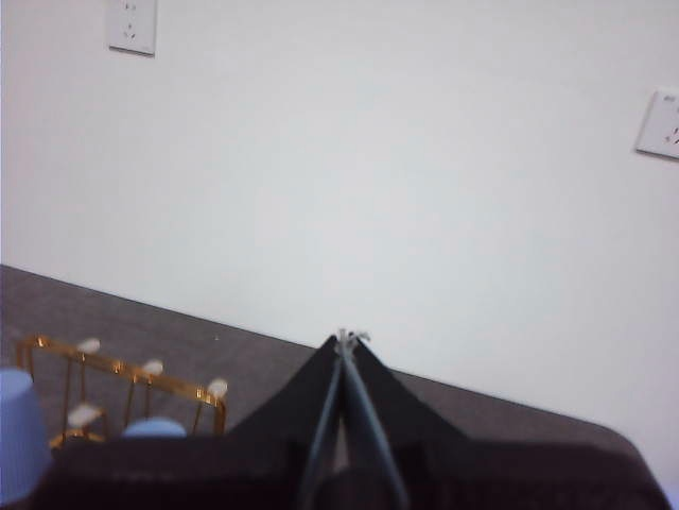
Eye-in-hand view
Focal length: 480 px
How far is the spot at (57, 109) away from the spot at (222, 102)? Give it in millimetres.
Around 313 mm.
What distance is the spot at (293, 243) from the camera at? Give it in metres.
Around 0.868 m.
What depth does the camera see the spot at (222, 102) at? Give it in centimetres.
Around 81.0 cm.
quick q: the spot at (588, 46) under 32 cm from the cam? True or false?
False.
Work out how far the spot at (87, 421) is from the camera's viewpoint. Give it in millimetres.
Around 442 mm.
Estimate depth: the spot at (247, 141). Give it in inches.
Around 32.4 in.
